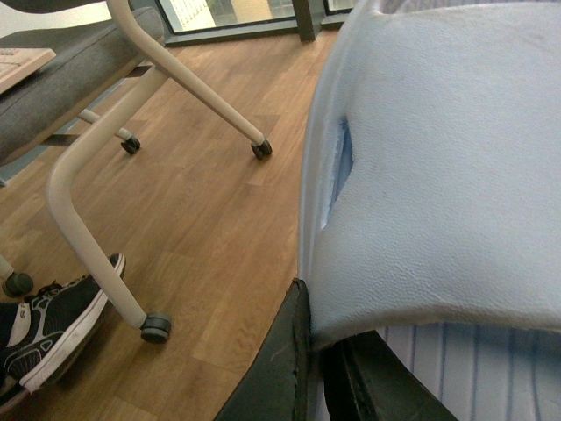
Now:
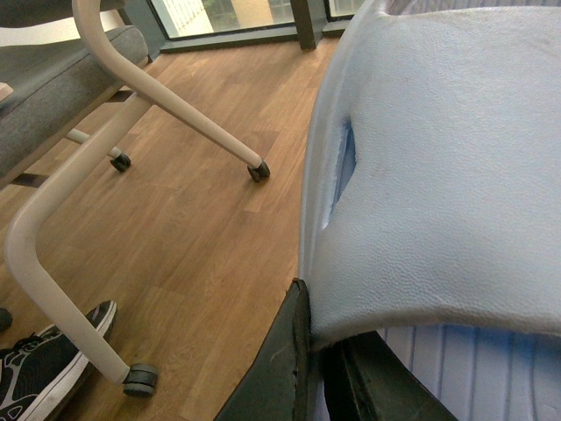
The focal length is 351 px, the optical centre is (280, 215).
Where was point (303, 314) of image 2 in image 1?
on the gripper
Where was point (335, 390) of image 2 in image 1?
on the gripper
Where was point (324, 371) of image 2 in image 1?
on the gripper
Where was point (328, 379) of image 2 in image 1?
on the gripper
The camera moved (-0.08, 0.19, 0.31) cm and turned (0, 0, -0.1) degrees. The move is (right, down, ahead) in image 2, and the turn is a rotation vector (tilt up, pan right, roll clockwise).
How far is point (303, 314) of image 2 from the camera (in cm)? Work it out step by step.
Match in image 1: it moves with the camera, so can't triangulate
Depth ≈ 7.2 cm
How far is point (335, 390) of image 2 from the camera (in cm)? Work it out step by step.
Match in image 1: it moves with the camera, so can't triangulate
Depth ≈ 6.9 cm
